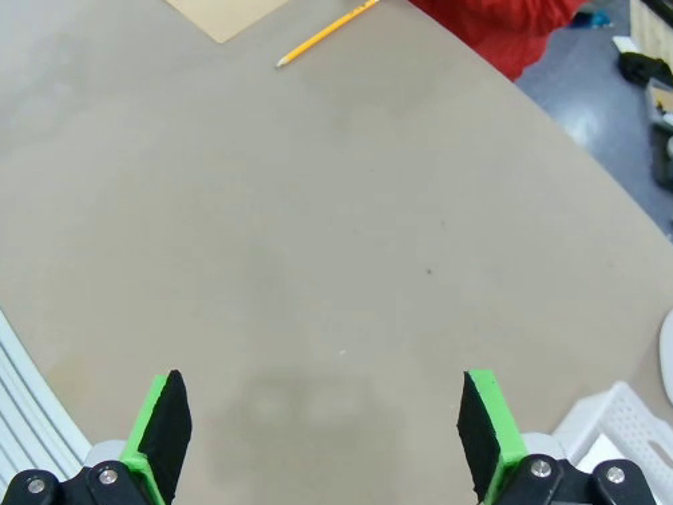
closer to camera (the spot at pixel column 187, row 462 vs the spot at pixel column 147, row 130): The spot at pixel column 187, row 462
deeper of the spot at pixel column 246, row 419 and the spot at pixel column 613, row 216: The spot at pixel column 613, row 216
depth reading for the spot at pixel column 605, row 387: 17 in
